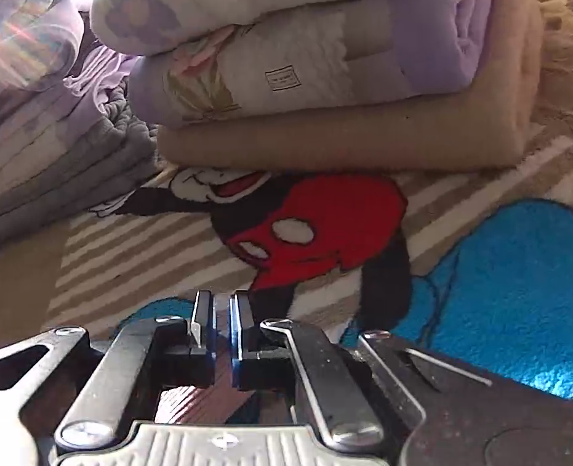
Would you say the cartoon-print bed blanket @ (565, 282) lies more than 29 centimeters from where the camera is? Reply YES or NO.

NO

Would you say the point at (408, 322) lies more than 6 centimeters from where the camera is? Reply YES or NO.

YES

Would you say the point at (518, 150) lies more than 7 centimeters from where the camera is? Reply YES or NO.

YES

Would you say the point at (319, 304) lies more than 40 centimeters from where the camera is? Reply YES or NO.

NO

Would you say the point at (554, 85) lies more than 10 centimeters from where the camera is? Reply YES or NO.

YES

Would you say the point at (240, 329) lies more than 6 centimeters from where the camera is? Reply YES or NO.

YES

